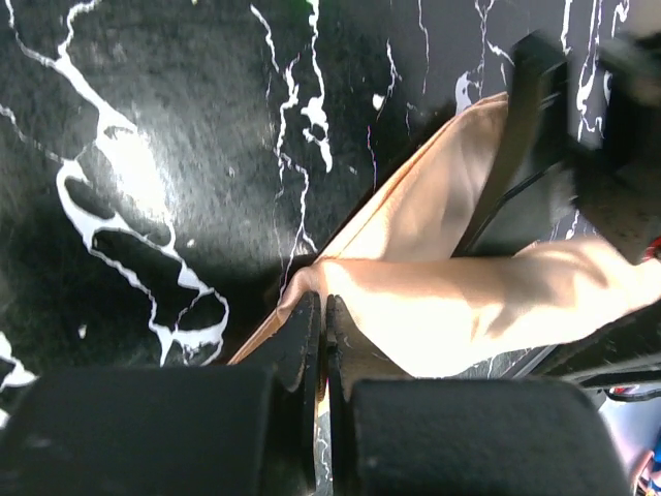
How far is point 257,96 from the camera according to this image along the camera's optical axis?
13.1 centimetres

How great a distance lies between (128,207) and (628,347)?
6.24 inches

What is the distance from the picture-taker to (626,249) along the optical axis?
0.173m

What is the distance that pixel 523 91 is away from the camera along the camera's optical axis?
14.5 cm

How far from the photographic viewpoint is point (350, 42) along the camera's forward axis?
14.8cm

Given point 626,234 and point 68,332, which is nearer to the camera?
point 68,332

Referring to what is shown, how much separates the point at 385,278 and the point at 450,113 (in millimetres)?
87

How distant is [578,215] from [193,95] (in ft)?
0.970

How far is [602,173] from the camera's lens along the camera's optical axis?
161mm

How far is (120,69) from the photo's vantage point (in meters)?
0.106

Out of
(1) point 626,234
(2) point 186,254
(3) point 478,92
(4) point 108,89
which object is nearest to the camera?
(4) point 108,89

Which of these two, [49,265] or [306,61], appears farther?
[306,61]

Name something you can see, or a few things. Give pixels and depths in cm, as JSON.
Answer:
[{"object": "napkin", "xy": [454, 310], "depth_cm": 17.2}]

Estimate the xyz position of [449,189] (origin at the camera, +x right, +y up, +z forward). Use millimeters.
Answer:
(59, 31, 200)

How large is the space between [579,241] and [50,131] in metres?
0.232

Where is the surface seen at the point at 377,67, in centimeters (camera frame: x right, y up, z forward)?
(1.8, 7.2, 15.8)

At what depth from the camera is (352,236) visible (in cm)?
16.8

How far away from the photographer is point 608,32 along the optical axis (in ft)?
0.885
